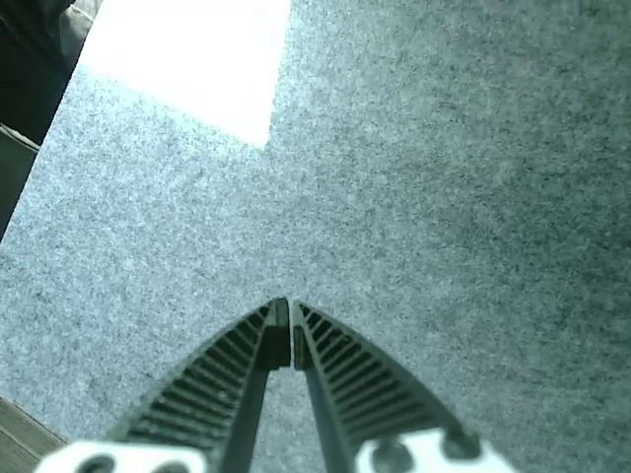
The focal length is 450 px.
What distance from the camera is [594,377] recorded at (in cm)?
23.5

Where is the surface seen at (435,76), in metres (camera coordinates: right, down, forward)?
(0.071, -0.086, 0.247)

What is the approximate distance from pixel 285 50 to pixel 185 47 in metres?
0.06

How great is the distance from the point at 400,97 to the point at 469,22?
53mm

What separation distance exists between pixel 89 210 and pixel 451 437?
10.53 inches

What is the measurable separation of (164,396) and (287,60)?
21.6 centimetres

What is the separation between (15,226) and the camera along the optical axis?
11.52 inches

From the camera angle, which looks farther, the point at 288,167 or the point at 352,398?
the point at 288,167

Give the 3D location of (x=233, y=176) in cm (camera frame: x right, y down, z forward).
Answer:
(-4.4, -3.3, 26.9)

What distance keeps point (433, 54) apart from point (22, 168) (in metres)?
0.47

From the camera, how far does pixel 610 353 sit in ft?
0.77

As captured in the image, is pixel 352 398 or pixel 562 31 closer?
pixel 352 398

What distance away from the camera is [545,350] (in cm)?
23.9

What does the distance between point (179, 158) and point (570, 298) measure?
0.23m

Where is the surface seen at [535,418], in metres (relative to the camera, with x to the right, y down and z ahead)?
(0.121, 0.098, 0.238)

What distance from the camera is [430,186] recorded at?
9.79 inches

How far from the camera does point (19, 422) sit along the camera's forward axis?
68.9cm

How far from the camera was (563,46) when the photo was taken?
0.24 meters

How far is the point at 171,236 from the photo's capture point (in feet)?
0.90

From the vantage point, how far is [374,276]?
0.25m
